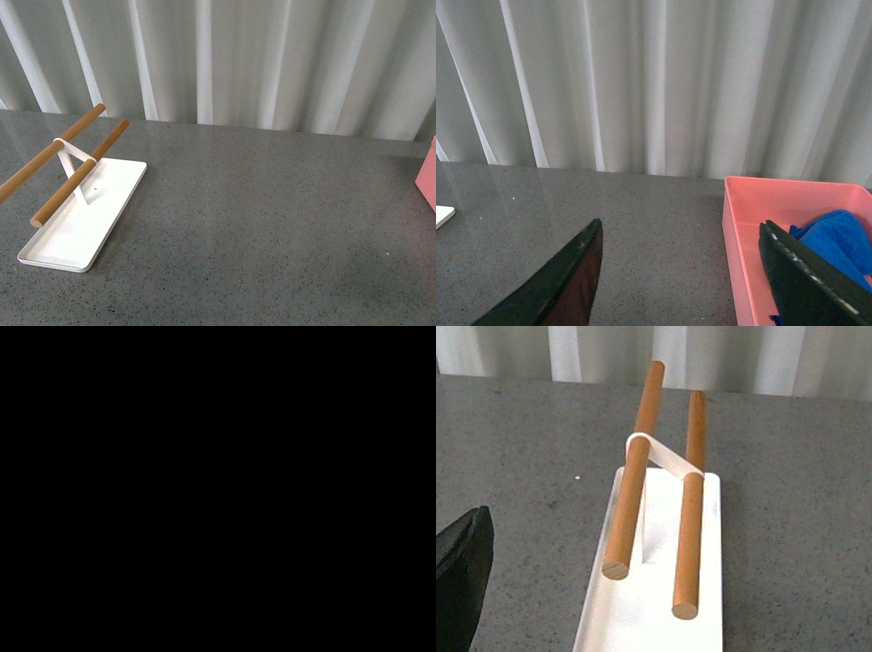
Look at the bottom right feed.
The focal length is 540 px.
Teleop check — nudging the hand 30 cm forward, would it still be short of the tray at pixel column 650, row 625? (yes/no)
no

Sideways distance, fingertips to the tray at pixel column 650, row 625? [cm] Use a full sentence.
With respect to the gripper tips, the lateral displacement of the tray at pixel column 650, row 625 is 1.3 cm to the left.

